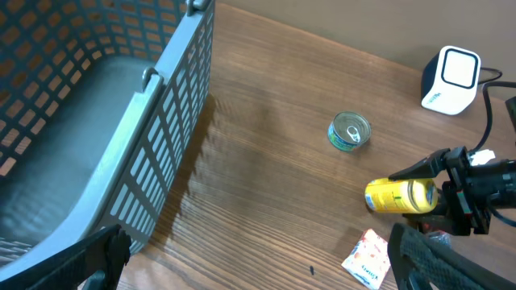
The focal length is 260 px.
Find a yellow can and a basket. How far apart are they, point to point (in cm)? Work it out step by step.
Yellow can: at (401, 196), depth: about 37.5 cm
Basket: at (106, 59), depth: about 50.9 cm
Offset across the image: about 56.1 cm
Depth offset = 50.9 - 37.5 = 13.4 cm
Total distance = sqrt(offset across the image^2 + depth offset^2) = sqrt(56.1^2 + 13.4^2) = 57.7 cm
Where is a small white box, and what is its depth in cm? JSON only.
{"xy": [366, 263], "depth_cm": 38.2}
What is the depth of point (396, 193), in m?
0.382
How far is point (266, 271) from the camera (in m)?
0.395
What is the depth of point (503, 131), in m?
0.578
